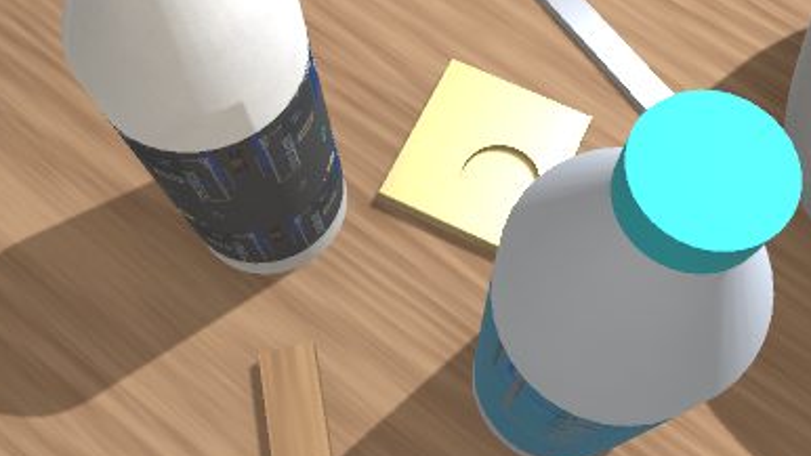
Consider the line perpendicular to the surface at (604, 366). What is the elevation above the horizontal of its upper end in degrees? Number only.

26

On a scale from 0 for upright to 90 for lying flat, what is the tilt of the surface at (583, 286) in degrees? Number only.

26

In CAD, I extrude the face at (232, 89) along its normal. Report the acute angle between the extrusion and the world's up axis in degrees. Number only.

65

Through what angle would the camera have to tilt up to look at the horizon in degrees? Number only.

70

